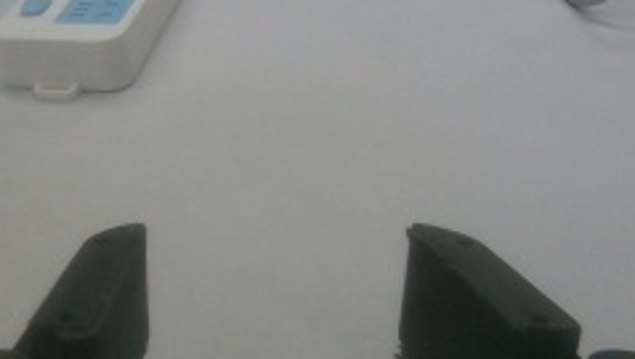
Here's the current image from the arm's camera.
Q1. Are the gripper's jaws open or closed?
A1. Open

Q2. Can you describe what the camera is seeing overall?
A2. Two dark gripper fingers reach in from the bottom over a plain, pale surface. A white object with blue areas, which looks like a power strip, is partly visible at the top left, and a small grey item is cut off at the top right. The space between the fingers is empty.

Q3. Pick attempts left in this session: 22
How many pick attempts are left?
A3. 22 pick attempts

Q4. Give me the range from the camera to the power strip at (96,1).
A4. About 29.4 cm.

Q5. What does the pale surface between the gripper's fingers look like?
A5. It is plain and smooth-looking, with no clear pattern.

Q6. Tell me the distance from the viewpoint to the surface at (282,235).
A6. Looks like 21.5 cm.

